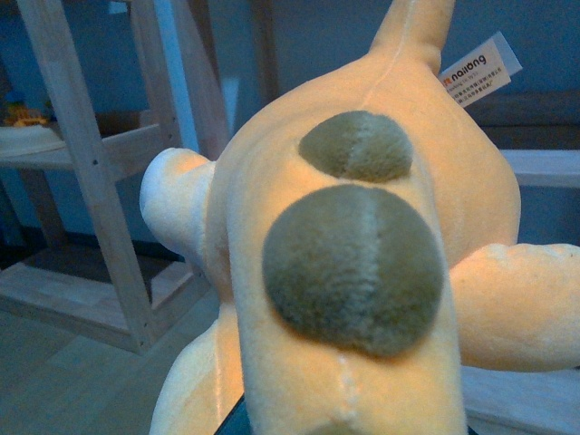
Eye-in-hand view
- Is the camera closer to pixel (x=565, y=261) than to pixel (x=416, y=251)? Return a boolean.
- False
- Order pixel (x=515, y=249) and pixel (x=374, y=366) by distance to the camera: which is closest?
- Pixel (x=374, y=366).
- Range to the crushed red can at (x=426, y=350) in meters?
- Crushed red can not found.
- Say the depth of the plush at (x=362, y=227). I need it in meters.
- 0.055 m.
